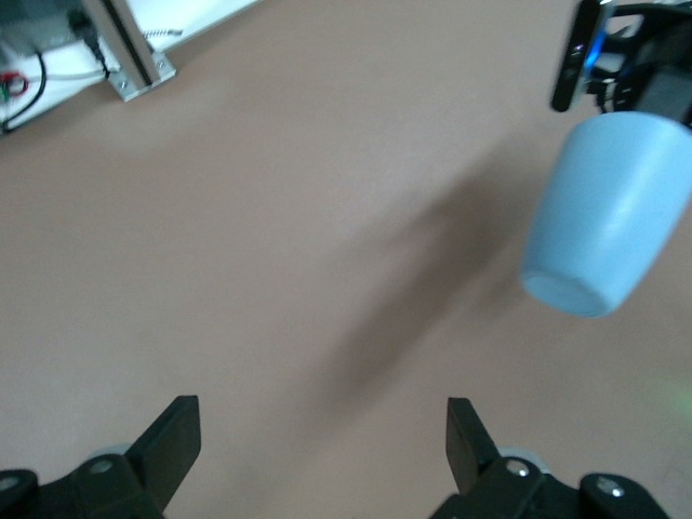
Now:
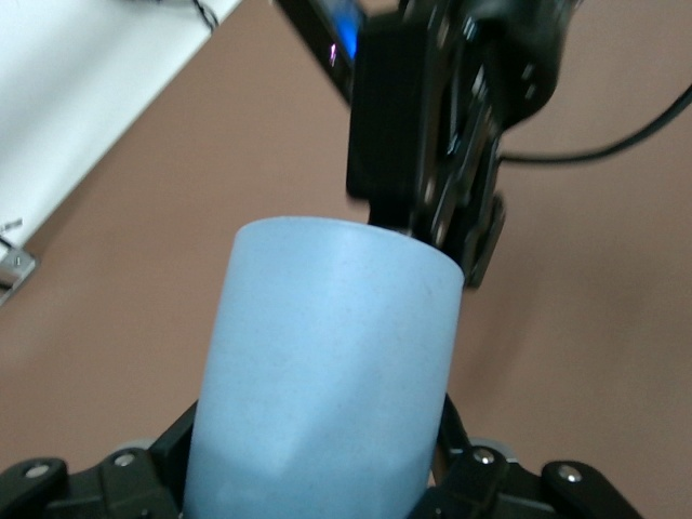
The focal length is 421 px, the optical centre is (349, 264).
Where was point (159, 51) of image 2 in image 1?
out of view
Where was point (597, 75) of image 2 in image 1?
hidden
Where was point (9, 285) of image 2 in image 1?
[151, 82]
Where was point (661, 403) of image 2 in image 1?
[586, 362]
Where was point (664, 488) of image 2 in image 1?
[564, 411]
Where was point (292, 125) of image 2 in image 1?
[418, 53]
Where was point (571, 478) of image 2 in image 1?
on the gripper
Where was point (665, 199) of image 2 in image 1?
hidden
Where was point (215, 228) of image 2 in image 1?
[331, 110]
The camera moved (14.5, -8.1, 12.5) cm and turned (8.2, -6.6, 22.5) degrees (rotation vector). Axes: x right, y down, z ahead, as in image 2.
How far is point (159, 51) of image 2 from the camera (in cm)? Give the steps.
In image 1: out of view, so can't triangulate
Estimated depth ≈ 61.2 cm
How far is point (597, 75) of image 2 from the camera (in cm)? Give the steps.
In image 1: hidden, so can't triangulate
Estimated depth ≈ 57.2 cm
